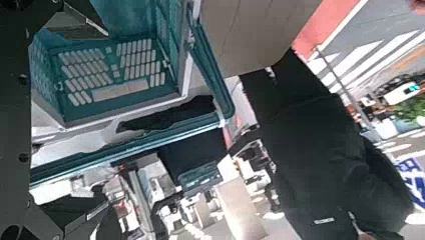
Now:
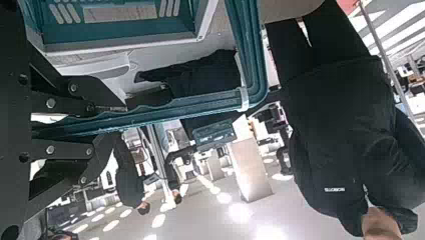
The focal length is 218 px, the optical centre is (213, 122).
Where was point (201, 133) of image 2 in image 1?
[187, 178]
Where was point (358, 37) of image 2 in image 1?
[317, 80]
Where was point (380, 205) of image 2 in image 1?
[368, 230]
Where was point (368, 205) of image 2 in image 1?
[358, 232]
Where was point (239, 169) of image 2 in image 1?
[228, 212]
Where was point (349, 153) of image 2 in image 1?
[330, 182]
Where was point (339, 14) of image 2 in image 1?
[300, 60]
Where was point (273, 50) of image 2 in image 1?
[249, 94]
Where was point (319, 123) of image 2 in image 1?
[298, 156]
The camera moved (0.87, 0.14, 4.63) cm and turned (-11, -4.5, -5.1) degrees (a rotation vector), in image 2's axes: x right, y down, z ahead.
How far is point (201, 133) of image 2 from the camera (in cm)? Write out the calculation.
Same point in image 1: (187, 178)
Lens distortion: small
Without the rotation = (187, 178) rotated by (11, 4.5, 5.1) degrees = (202, 133)
Shift in x = 202 - 201 = 1 px, too small to triangulate
Estimated depth: about 235.1 cm
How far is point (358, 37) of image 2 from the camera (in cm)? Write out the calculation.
Same point in image 1: (317, 80)
Lens distortion: small
Without the rotation = (317, 80) rotated by (11, 4.5, 5.1) degrees = (351, 43)
Shift in x = 351 - 358 = -7 px, too small to triangulate
Estimated depth: about 90.6 cm
